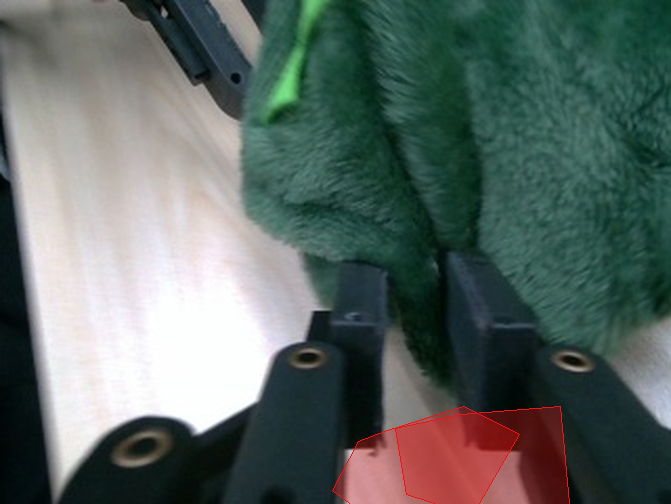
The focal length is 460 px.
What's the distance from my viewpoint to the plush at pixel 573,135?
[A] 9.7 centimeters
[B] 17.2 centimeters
[A] 9.7 centimeters
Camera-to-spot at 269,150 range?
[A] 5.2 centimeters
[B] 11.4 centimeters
[B] 11.4 centimeters
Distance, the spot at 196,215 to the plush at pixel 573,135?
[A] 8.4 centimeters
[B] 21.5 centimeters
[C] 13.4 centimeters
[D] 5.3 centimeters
[C] 13.4 centimeters
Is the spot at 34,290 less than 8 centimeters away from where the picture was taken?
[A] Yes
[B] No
[B] No
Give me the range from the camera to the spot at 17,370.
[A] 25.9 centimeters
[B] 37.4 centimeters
[A] 25.9 centimeters
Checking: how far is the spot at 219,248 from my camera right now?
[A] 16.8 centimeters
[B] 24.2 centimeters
[A] 16.8 centimeters
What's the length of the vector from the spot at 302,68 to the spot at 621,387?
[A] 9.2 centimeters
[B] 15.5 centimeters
[A] 9.2 centimeters
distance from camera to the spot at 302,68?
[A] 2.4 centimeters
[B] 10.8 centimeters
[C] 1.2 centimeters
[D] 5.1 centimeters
[B] 10.8 centimeters
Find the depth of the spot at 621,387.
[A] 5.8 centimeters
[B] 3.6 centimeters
[A] 5.8 centimeters
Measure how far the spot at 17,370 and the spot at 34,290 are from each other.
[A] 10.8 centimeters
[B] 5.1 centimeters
[A] 10.8 centimeters
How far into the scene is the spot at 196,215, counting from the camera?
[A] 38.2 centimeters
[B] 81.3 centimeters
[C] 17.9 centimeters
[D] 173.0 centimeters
[C] 17.9 centimeters
